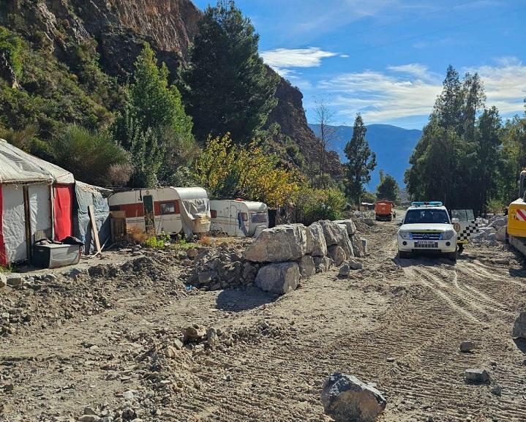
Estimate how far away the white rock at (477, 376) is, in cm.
562.5
